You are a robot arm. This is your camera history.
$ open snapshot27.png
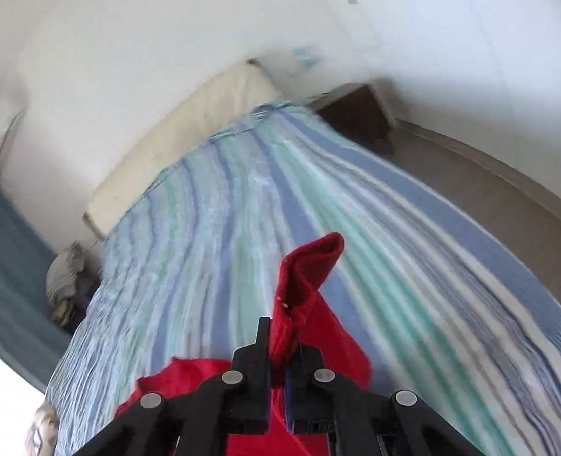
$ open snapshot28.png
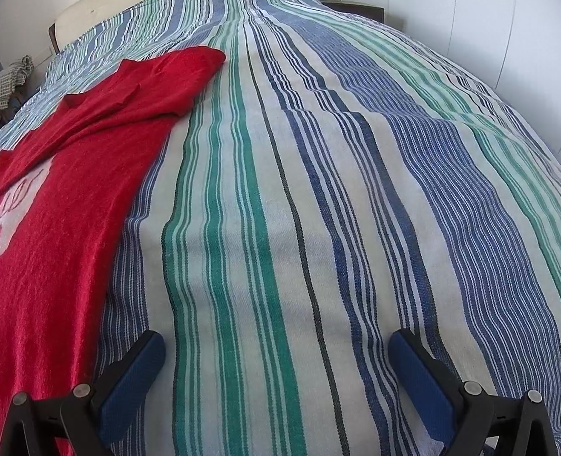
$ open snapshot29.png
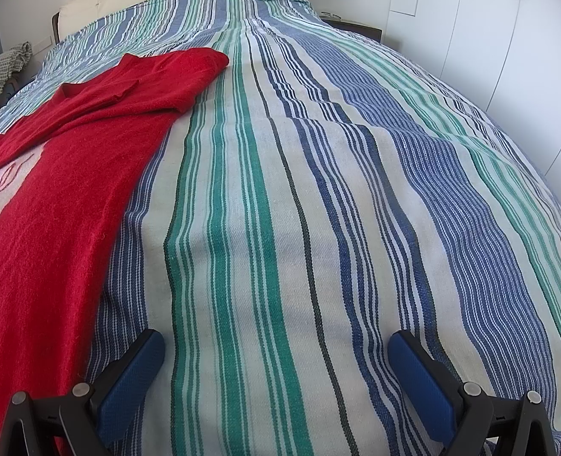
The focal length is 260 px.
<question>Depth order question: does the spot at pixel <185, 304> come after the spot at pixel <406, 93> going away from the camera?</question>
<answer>nope</answer>
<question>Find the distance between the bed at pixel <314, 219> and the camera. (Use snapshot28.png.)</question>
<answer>12 cm</answer>
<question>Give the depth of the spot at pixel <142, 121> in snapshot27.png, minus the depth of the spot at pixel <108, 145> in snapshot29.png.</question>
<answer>136 cm</answer>
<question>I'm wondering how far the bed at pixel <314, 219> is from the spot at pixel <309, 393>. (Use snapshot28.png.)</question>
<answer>8 cm</answer>
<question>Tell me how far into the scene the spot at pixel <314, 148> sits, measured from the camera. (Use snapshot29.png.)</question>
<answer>16 cm</answer>
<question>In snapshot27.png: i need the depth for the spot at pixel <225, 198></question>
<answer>100 cm</answer>
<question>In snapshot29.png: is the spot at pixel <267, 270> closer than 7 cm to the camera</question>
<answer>nope</answer>
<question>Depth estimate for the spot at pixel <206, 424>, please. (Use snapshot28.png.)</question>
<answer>8 cm</answer>
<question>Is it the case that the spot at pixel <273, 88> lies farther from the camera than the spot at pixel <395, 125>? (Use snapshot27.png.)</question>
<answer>nope</answer>
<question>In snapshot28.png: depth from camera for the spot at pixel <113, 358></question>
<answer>9 cm</answer>
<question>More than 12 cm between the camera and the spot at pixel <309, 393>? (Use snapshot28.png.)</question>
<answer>nope</answer>
